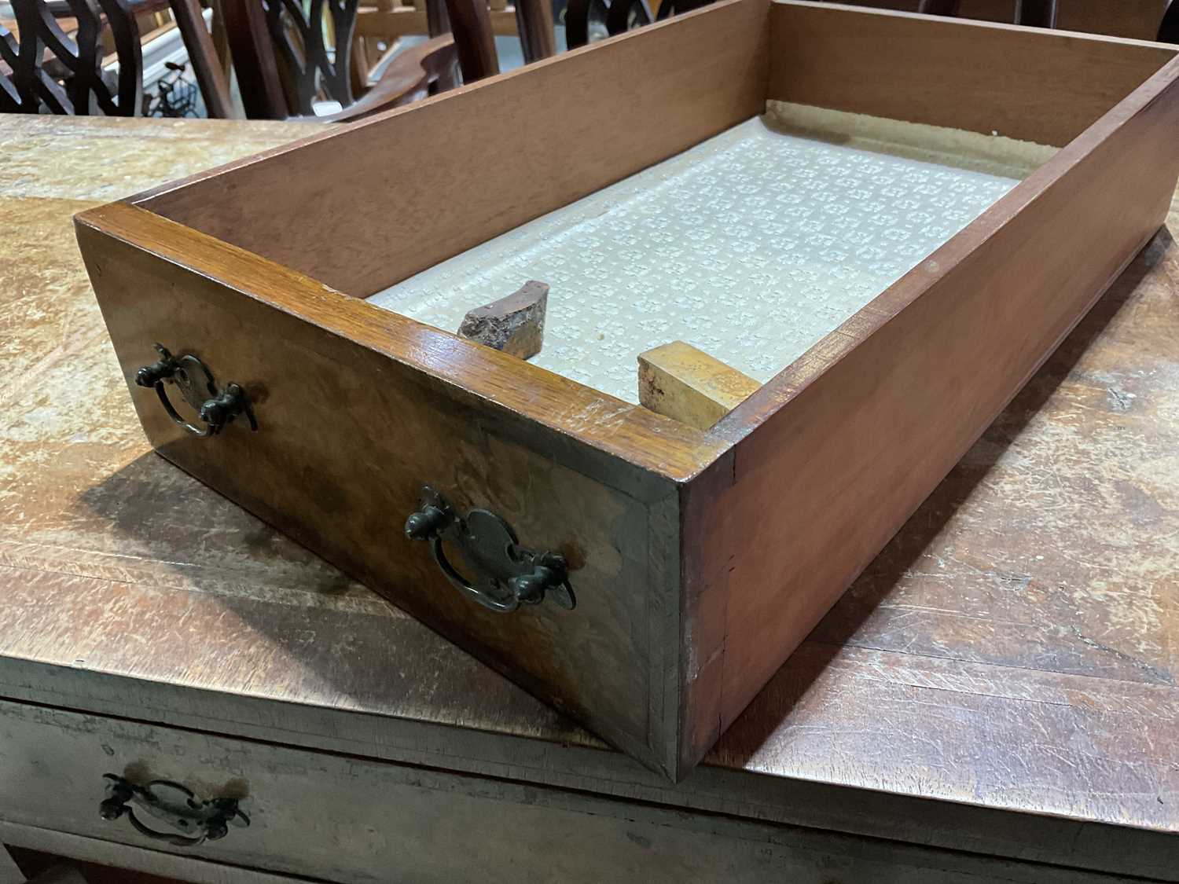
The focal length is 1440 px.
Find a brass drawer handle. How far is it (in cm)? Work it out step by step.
Location: (490, 558)
Edges: (414, 513), (573, 607)
Size in pixels = √((573 − 414)² + (607 − 513)²) = 185 px
True size ≈ 6.9 cm
Depth = focal length × true size / size in pixels = 1440 × 6.9 / 185 = 53.7 cm
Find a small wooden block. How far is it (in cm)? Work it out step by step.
Location: (690, 384)
Edges: (639, 372), (747, 397)
Size in pixels = √((747 − 639)² + (397 − 372)²) = 111 px
True size ≈ 4.9 cm
Depth = focal length × true size / size in pixels = 1440 × 4.9 / 111 = 63.6 cm
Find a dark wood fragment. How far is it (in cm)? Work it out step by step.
Location: (511, 320)
Edges: (464, 337), (547, 306)
Size in pixels = √((547 − 464)² + (337 − 306)²) = 89 px
True size ≈ 4.4 cm
Depth = focal length × true size / size in pixels = 1440 × 4.4 / 89 = 71.2 cm
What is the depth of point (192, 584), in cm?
62.2
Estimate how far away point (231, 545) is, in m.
0.639
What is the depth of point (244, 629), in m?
0.602
